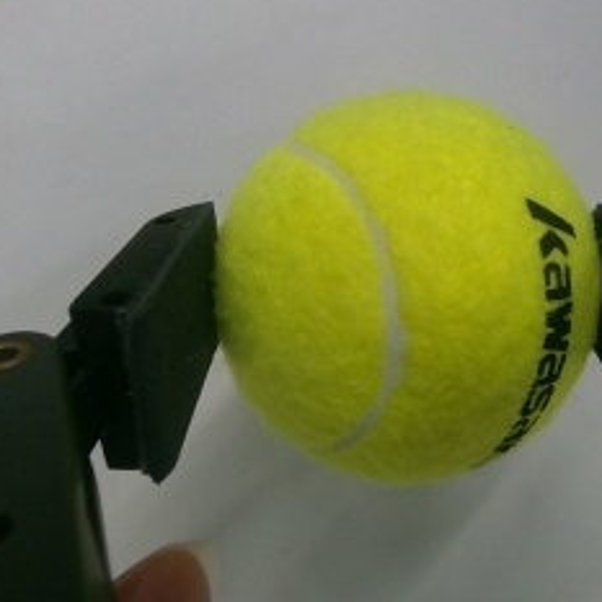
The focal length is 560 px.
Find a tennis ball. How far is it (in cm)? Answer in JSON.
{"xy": [406, 272], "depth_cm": 6.5}
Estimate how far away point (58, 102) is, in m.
0.175
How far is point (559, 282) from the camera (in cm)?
7.1
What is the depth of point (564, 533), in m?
0.144
